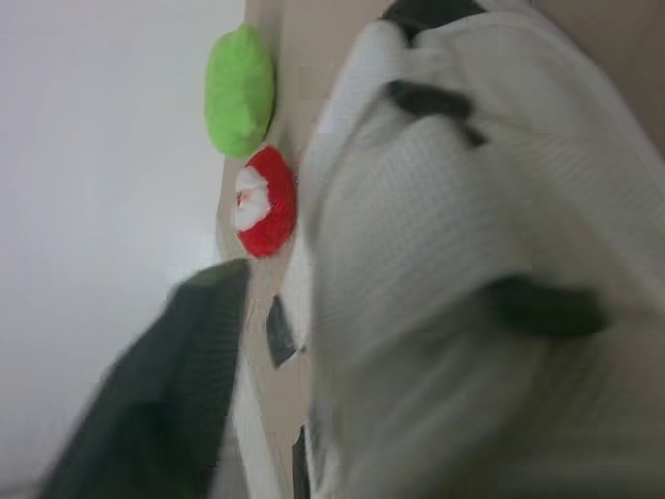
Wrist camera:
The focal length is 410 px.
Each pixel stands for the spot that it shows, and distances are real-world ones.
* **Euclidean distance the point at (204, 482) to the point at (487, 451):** 4.7 cm
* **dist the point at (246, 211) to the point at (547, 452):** 25.0 cm
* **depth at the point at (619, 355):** 7.5 cm
